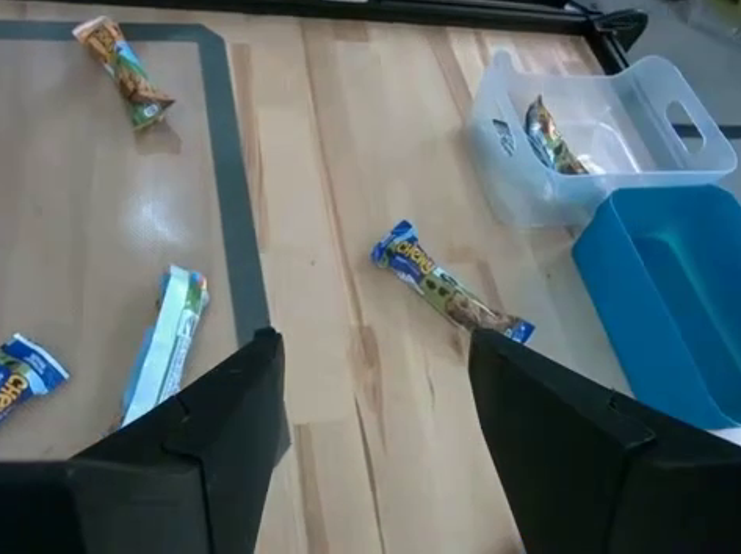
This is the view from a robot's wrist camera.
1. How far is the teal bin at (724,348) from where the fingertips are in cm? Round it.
44 cm
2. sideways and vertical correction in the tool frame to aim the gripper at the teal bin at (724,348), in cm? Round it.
right 31 cm, down 15 cm
